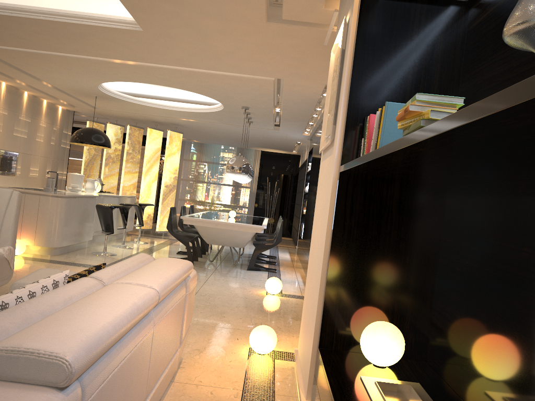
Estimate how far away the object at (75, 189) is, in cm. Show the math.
Edges: (66, 189), (82, 190)
Actual span ~ 27.1 cm
Span in the image = sqrt((82 - 66)**2 + (190 - 189)**2) = 16 px
Focal length ~ 460 px
Depth = focal length * actual span / span in the image = 460 * 27.1 / 16 = 779.1 cm
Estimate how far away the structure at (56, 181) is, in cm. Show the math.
Edges: (47, 171), (56, 192)
Actual span ~ 35.0 cm
Span in the image = sqrt((56 - 47)**2 + (192 - 171)**2) = 23 px
Depth = focal length * actual span / span in the image = 460 * 35.0 / 23 = 700.0 cm
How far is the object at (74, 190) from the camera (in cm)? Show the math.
Edges: (65, 189), (81, 191)
Actual span ~ 27.7 cm
Span in the image = sqrt((81 - 65)**2 + (191 - 189)**2) = 16 px
Depth = focal length * actual span / span in the image = 460 * 27.7 / 16 = 796.4 cm
